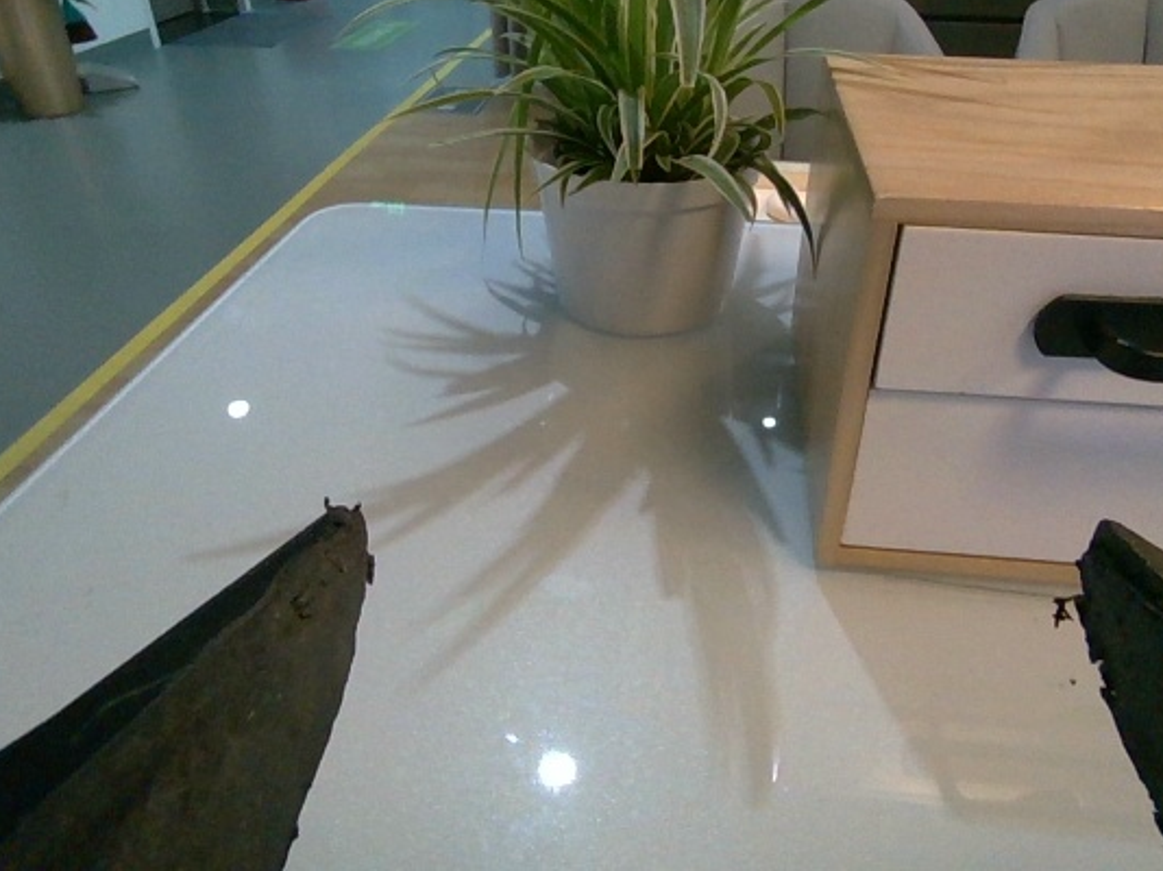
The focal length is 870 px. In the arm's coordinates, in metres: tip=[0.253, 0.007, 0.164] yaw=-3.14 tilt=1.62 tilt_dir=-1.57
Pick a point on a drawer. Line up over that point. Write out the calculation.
Drawer: pixel (965, 316)
Going straight down, the gripper lands: below the picture
Offset right in the picture: about 0.130 m
Offset up in the picture: about 0.249 m
Picture right, in the arm's axes = (cos(yaw), sin(yaw)) = (cos(-3.14), sin(-3.14)) = (-1.000, -0.002)
Picture up, in the arm's axes = (-sin(yaw), cos(yaw)) = (0.002, -1.000)
Move = offset right * picture right + offset up * picture up = 0.130 * (-1.000, -0.002) + 0.249 * (0.002, -1.000) = (-0.130, -0.249) m
New position = tip + move = (0.253, 0.007) + (-0.130, -0.249) = (0.123, -0.242) m
Distance to move = sqrt((-0.130)^2 + (-0.249)^2) = 0.281 m
Already lined up (within 0.02 m)? 0.281 >= 0.02, so no
